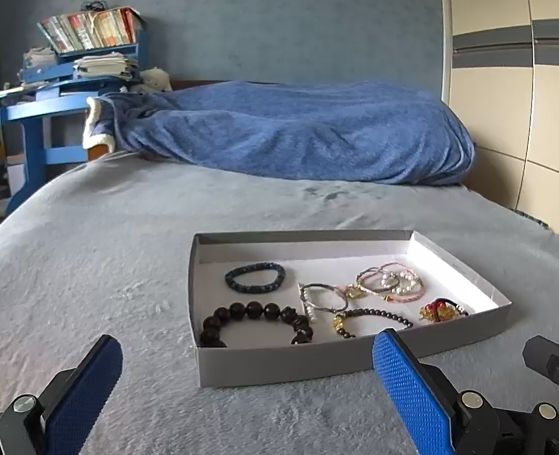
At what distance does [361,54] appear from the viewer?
1691mm

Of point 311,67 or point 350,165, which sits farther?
point 311,67

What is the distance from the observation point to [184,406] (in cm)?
16.5

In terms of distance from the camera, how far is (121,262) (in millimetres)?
328

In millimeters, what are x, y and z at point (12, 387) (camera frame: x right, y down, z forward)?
(-181, 108, 135)

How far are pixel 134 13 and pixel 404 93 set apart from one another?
1435 mm

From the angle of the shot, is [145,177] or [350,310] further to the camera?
[145,177]

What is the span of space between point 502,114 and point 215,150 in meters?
1.556

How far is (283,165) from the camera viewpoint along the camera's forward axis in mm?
985

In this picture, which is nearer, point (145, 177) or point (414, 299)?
point (414, 299)

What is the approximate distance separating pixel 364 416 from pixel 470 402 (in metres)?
0.127

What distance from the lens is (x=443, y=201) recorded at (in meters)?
0.834

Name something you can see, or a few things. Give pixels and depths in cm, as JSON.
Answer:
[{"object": "blue desk", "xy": [33, 147], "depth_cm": 138.9}, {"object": "shallow grey tray", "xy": [290, 363], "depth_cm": 18.5}]

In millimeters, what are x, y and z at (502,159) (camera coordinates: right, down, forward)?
(1242, -392, 1391)

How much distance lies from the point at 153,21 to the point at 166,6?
4.47 inches

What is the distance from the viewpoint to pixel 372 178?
99.1cm

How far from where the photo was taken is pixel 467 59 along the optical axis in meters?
1.577

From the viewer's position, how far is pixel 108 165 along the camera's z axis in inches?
28.43
